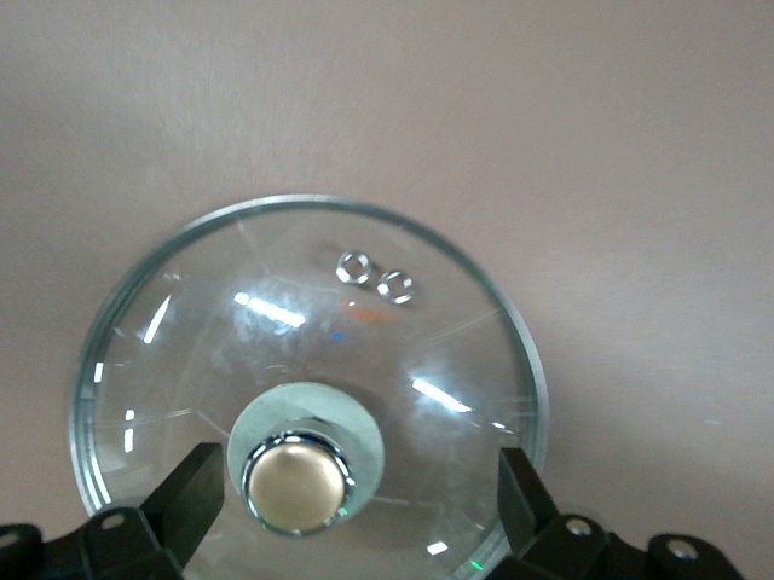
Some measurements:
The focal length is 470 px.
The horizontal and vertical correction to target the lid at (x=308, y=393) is 0.027m to the left and 0.014m up.
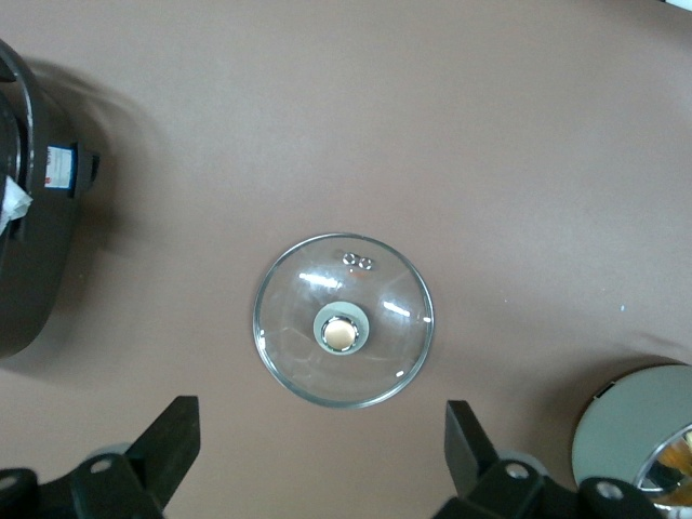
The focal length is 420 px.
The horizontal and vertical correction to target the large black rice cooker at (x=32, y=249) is 0.331m to the left and 0.053m up.
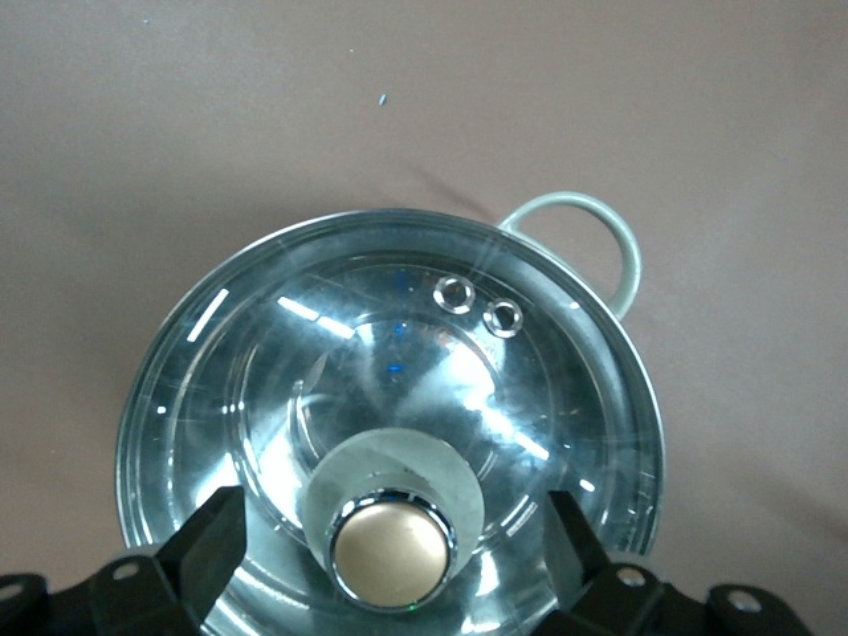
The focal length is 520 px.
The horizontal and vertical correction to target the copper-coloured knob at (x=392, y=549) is 0.001m to the left and 0.012m down.
